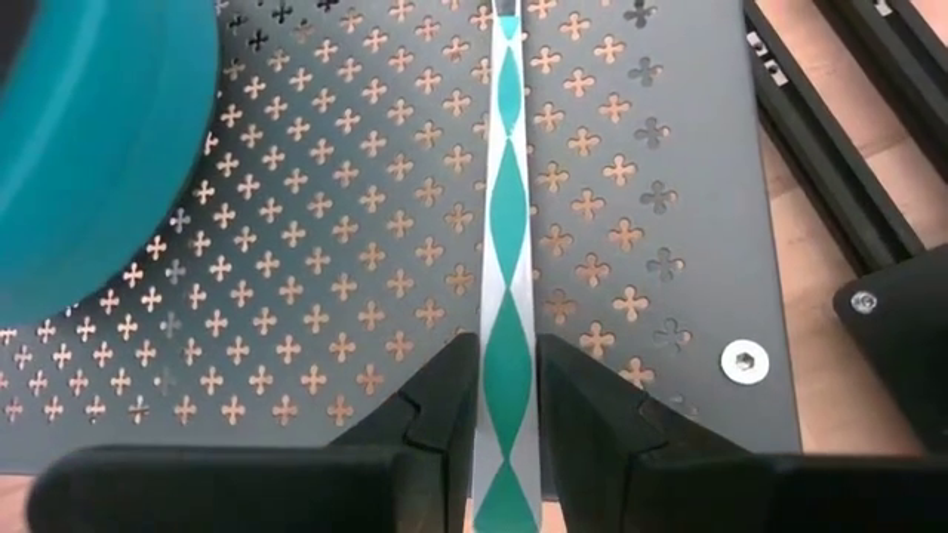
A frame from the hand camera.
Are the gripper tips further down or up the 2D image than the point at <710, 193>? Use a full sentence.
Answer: In the 2D image, the gripper tips appear further down.
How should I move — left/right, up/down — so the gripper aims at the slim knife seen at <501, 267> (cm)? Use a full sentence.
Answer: The planar move that aligns the end effector with the slim knife seen at <501, 267> is 0.3 cm to the left and 1.6 cm up.
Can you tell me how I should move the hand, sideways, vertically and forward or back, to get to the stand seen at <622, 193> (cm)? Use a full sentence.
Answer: Along the gripper's own axes, the stand seen at <622, 193> is offset from the fingertips by 2.6 cm to the right, 3.3 cm up and 1.7 cm forward.
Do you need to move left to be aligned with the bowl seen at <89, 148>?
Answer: Yep.
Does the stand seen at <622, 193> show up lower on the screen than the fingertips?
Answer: Nope.
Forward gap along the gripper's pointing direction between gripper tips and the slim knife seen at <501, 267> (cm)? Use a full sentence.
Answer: Looking down the gripper's axis, the fingertips are behind the slim knife seen at <501, 267> by 1.1 cm.
